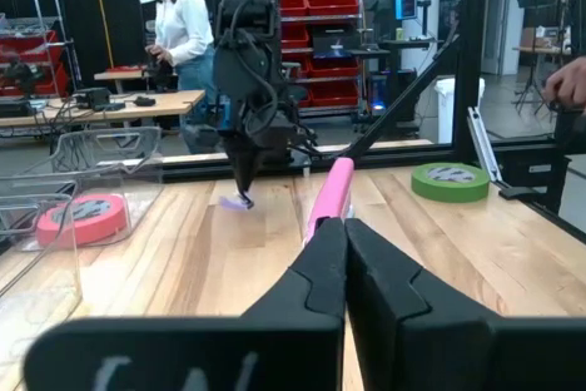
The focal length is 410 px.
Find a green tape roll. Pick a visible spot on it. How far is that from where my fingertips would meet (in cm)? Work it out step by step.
Where the fingertips would meet: pixel (346, 240), depth ≈ 11.0 cm
Green tape roll: pixel (448, 183), depth ≈ 63.2 cm
Ahead = object depth - fingertip depth = 63.2 - 11.0 = 52.2 cm
Right of the fingertips ≈ 20.8 cm
Down from the fingertips ≈ 0.3 cm
Straight-line distance = √(ahead² + right² + down²) = √(52.2² + 20.8² + 0.3²) = 56.2 cm
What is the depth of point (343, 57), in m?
4.49
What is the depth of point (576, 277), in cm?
42.0
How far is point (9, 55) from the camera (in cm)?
435.0
